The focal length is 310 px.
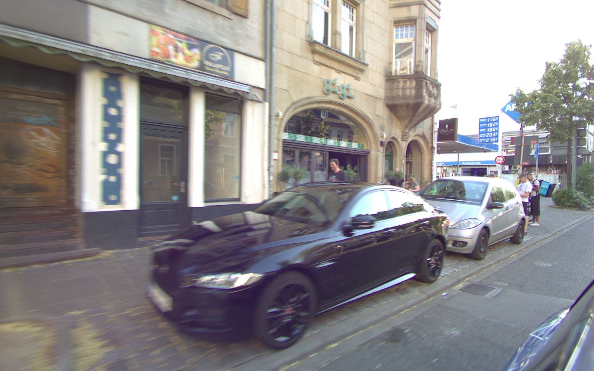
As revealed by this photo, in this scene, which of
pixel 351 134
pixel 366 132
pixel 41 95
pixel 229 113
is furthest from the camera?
pixel 351 134

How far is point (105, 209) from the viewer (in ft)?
18.4

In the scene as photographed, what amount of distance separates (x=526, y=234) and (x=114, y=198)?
9.48 meters

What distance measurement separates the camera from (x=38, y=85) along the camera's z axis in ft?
19.0

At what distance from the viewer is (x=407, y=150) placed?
14.5 metres

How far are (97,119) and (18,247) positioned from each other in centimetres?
234

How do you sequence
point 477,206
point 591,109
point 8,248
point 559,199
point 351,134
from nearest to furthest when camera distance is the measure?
point 8,248 → point 477,206 → point 351,134 → point 591,109 → point 559,199

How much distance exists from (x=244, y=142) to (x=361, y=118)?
4.95m

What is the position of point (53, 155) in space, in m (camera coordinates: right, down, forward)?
(-4.68, -0.50, 5.99)

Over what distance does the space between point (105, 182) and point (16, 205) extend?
170cm

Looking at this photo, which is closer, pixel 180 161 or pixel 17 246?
pixel 17 246

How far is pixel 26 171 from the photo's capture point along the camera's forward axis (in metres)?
5.73

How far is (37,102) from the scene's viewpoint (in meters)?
5.82

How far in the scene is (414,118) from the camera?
40.0 feet

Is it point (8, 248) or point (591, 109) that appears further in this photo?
point (591, 109)

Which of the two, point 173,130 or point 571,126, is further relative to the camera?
point 571,126

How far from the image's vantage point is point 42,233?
522 cm

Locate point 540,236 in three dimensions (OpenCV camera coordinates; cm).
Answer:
(684, 145, 848)

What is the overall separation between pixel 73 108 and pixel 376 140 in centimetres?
912

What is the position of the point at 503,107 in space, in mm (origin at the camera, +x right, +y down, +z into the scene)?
(14707, -5046, 21503)

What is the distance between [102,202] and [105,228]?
466 mm

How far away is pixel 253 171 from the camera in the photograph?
7699 millimetres

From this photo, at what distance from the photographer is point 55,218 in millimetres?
5526
